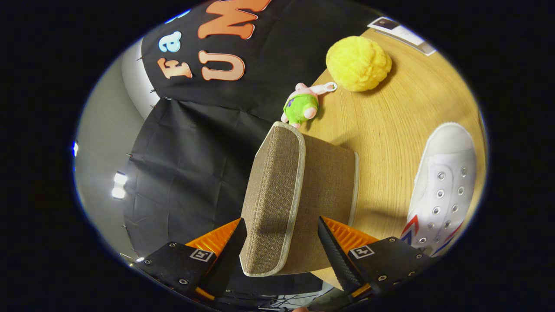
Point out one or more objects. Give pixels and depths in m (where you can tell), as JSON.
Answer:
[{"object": "white canvas shoe", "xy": [442, 190]}, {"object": "fluffy yellow ball", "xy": [357, 63]}, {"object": "wooden table", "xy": [390, 126], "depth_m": 0.176}, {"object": "storage box lid", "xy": [277, 190], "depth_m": 0.155}, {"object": "white card", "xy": [401, 32]}]

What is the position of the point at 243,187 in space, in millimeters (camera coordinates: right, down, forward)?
(-263, 210, 955)

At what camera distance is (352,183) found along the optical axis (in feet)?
0.72

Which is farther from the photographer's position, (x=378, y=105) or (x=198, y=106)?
(x=198, y=106)

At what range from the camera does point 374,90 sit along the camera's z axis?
214mm

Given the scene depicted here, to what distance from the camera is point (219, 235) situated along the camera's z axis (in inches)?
3.76

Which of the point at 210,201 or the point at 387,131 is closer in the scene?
the point at 387,131

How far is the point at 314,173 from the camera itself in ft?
0.62

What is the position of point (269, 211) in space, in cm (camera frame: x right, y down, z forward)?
(-1.3, 6.3, 14.7)

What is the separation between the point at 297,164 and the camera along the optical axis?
16.9 cm

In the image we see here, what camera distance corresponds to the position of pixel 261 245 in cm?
13.4

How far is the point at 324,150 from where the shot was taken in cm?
20.5

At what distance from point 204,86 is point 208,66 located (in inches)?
9.67

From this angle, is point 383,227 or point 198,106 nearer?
point 383,227

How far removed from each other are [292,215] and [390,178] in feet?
0.50

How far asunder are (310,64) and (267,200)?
0.72 metres

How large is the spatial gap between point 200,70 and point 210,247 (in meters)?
1.04

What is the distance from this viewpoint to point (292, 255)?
15.0cm
